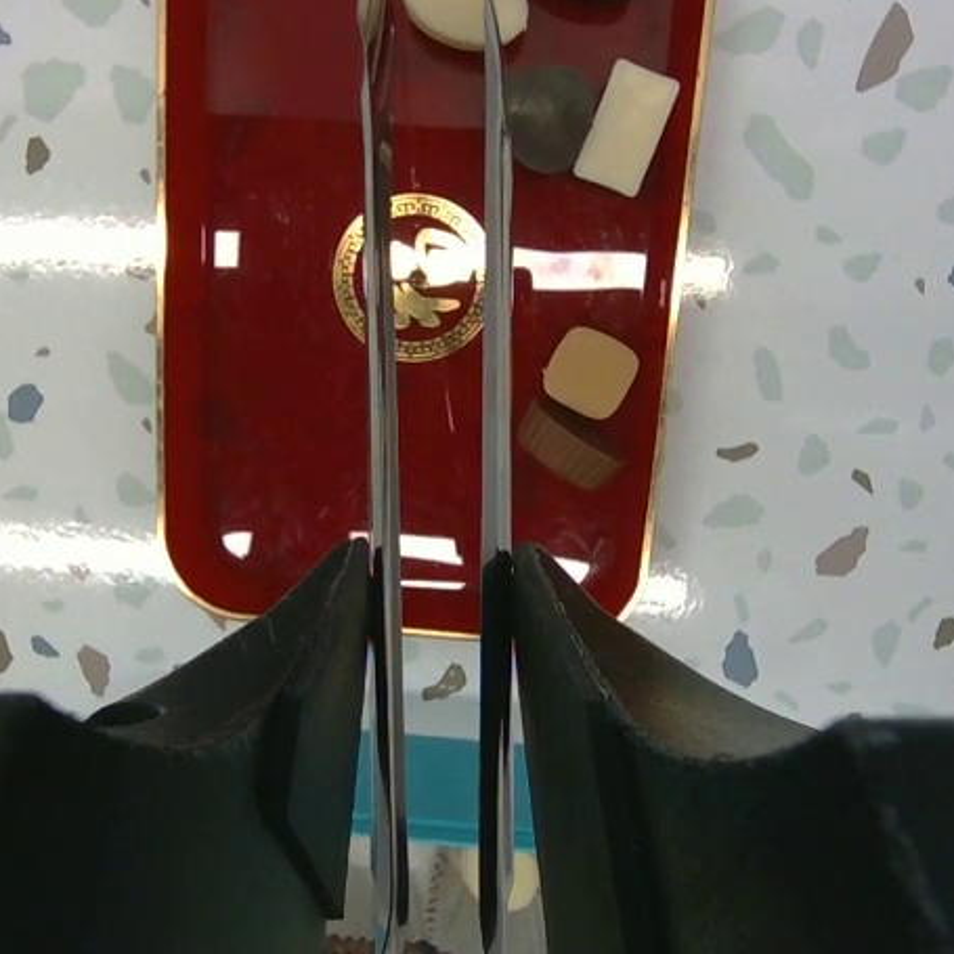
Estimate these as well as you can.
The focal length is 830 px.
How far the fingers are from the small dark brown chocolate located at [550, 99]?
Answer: About 16.4 centimetres
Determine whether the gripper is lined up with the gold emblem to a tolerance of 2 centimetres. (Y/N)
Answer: N
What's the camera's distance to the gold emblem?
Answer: About 27.7 centimetres
